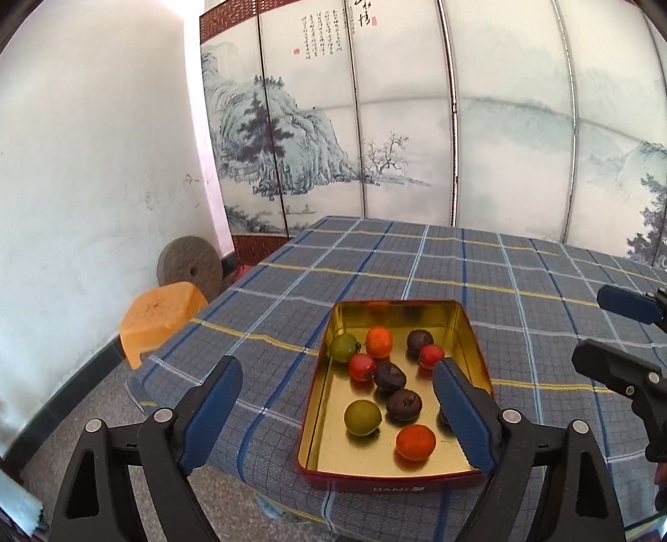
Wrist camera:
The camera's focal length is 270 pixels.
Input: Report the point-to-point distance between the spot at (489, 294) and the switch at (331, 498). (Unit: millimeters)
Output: The camera can't see the switch from here.
Input: At which pixel can you see the red tin tray, and how far away, in millimeters?
Output: (392, 482), 154 millimetres
Input: Give the pixel coordinates of a folding screen.
Output: (423, 117)
Input: Point to a round grey millstone, then give the depth in millimeters.
Output: (188, 267), 1513 millimetres
Input: Is a blue-grey plaid tablecloth visible?
Output: yep
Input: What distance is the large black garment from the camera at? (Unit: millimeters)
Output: This photo doesn't show any large black garment.
